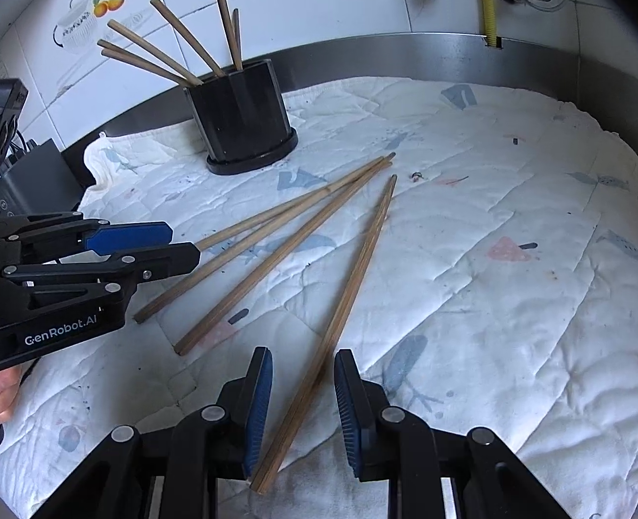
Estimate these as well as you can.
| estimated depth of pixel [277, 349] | 5.7 in |
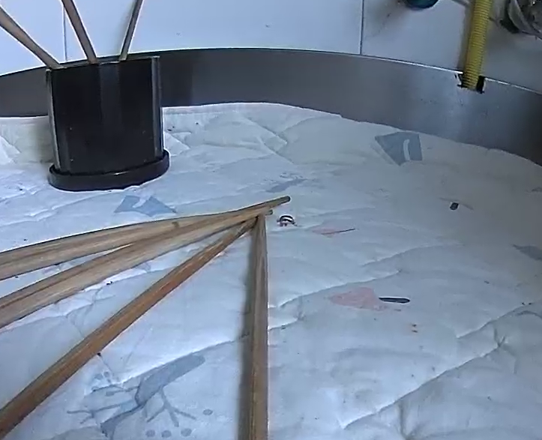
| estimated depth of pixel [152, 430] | 5.2 in |
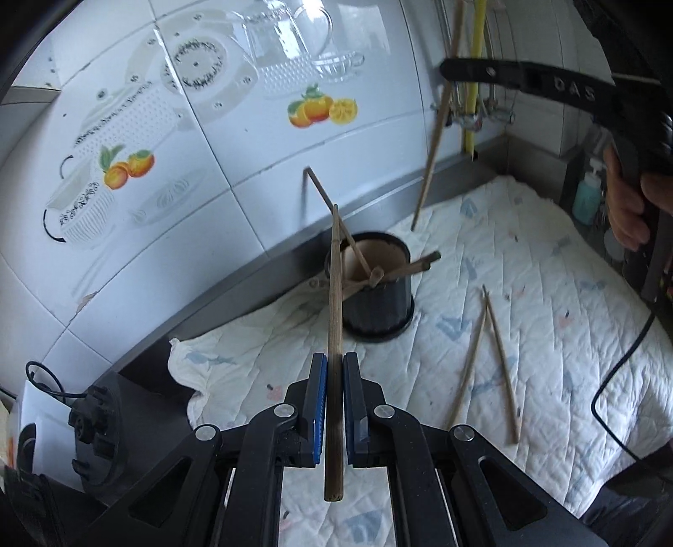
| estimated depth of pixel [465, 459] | 2.1 in |
